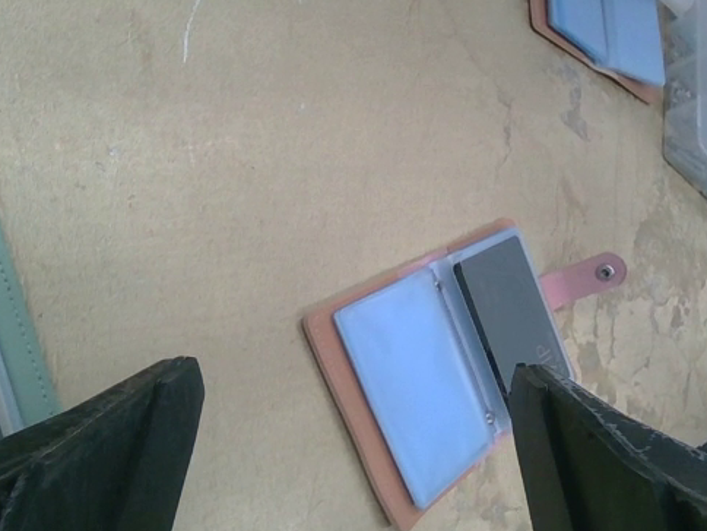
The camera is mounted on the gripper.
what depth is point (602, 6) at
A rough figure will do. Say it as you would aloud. nineteen inches
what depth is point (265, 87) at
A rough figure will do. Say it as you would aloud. eleven inches
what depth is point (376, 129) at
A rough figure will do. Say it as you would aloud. thirteen inches
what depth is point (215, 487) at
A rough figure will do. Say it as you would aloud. nine inches
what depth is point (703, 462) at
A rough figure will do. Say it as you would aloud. three inches
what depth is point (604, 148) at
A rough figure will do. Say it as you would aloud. eighteen inches
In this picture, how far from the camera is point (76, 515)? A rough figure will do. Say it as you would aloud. four inches
